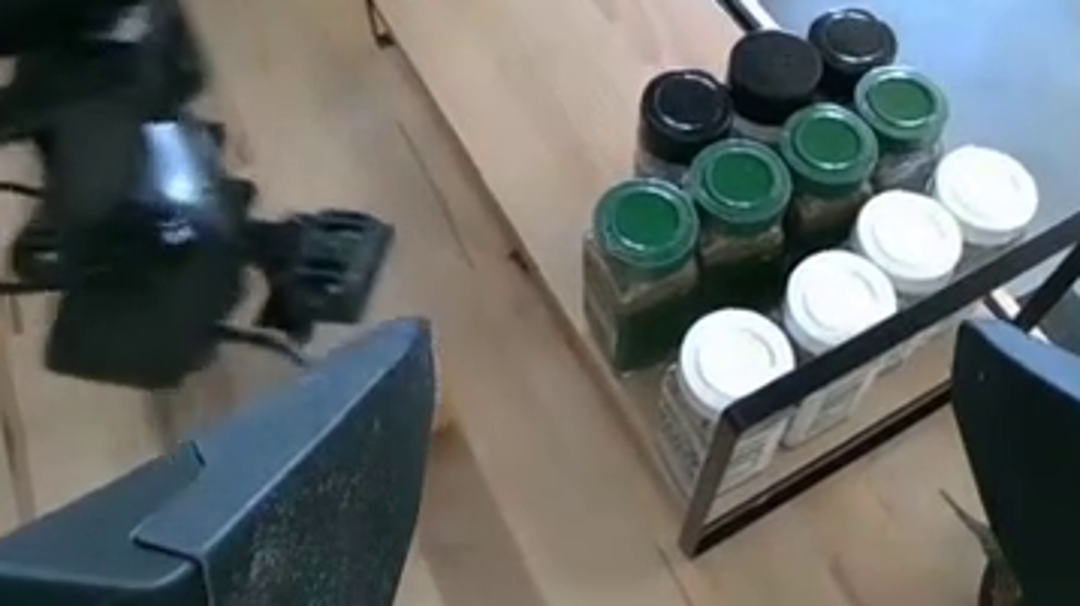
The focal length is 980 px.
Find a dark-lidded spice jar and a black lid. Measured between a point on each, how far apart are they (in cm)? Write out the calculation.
Dark-lidded spice jar: pixel (740, 176), depth ≈ 42.7 cm
Black lid: pixel (773, 55), depth ≈ 46.4 cm
Difference across the image ≈ 6.2 cm
Depth difference = 46.4 - 42.7 = 3.7 cm
Total distance = √(difference across the image² + depth difference²) = √(6.2² + 3.7²) = 7.2 cm
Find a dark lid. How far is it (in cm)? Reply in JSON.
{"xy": [852, 37], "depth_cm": 47.7}
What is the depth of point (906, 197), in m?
0.42
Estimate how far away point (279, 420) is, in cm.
7.8
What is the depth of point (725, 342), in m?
0.38
